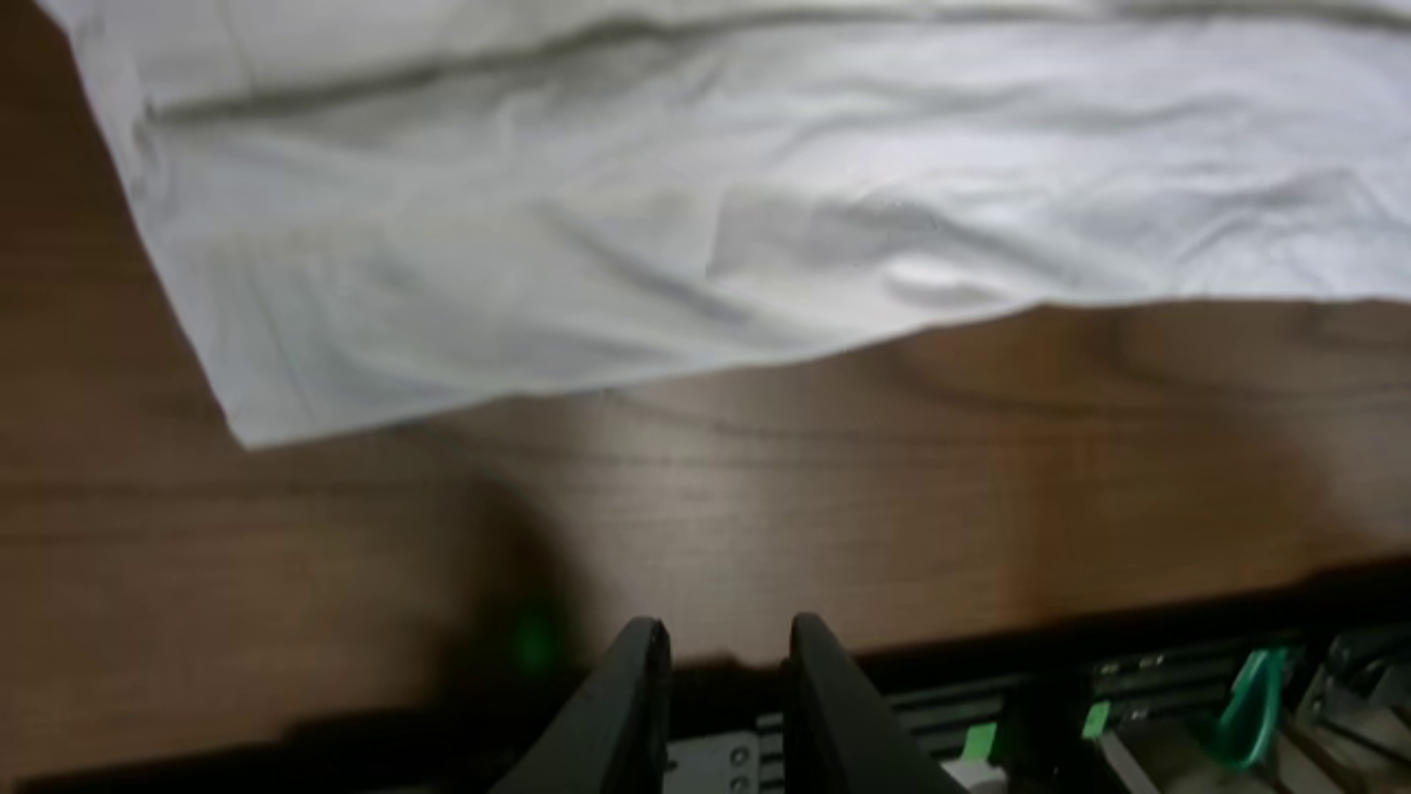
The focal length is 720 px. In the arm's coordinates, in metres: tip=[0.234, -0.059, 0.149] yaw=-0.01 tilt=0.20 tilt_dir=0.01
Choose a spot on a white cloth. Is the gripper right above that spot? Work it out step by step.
White cloth: at (488, 199)
Spot straight below the gripper: (615, 296)
Offset right in the picture ≈ -0.035 m
Offset up in the picture ≈ 0.034 m
Picture right, in the arm's axes = (cos(yaw), sin(yaw)) = (cos(-0.01), sin(-0.01)) = (1.000, -0.010)
Picture up, in the arm's axes = (-sin(yaw), cos(yaw)) = (0.010, 1.000)
Move = offset right × picture right + offset up × picture up = -0.035 × (1.000, -0.010) + 0.034 × (0.010, 1.000) = (-0.035, 0.034) m
Target = tip + move = (0.234, -0.059) + (-0.035, 0.034) = (0.199, -0.025) m
Length of the move = √((-0.035)² + 0.034²) = 0.049 m
Lined up (within 0.02 m)? 0.049 ≥ 0.02, so no
